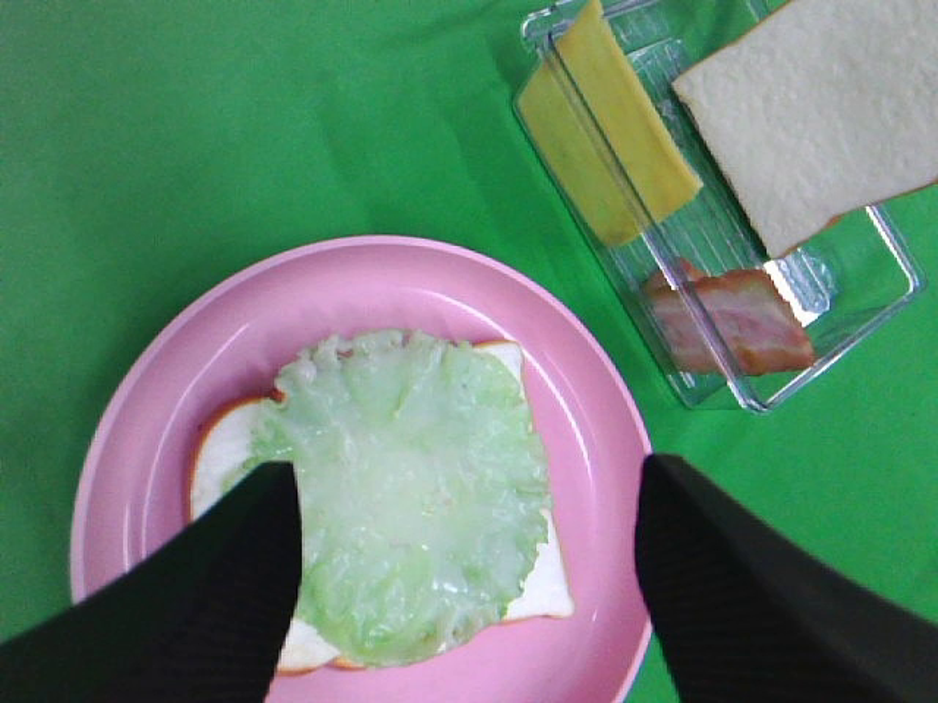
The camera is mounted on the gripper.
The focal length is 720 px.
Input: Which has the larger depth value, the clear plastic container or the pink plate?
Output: The clear plastic container
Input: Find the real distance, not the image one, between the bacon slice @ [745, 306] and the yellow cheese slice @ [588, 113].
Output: 10.2 cm
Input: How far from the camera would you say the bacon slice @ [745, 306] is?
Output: 27.9 cm
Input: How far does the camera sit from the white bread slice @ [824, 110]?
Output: 33.5 cm
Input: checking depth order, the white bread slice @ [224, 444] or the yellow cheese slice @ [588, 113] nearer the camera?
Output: The white bread slice
